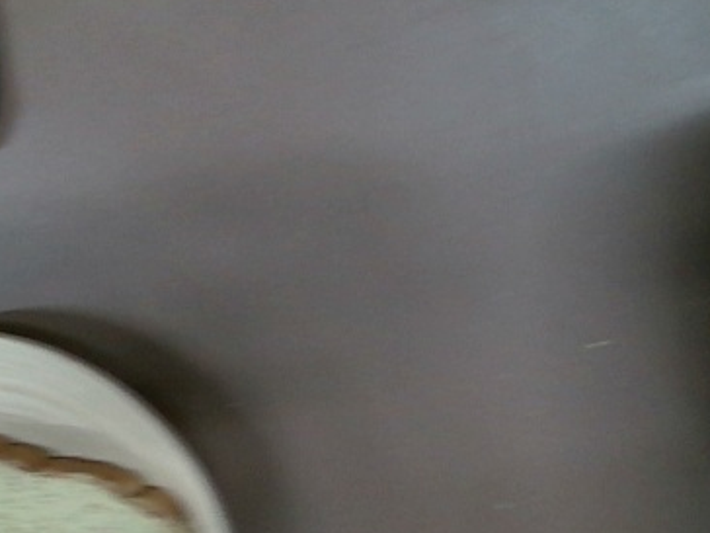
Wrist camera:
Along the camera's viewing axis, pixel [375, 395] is 17.3 in out.
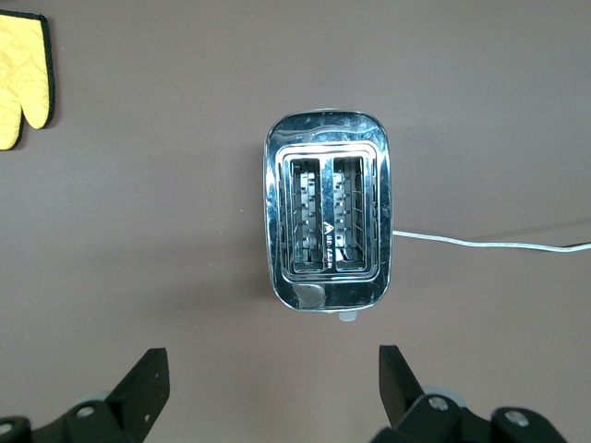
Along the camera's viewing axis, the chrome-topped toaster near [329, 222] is 17.1 in out.
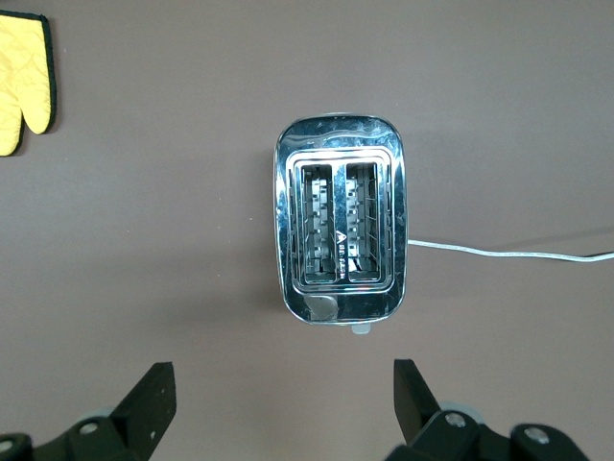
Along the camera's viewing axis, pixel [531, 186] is 23.5 in out.
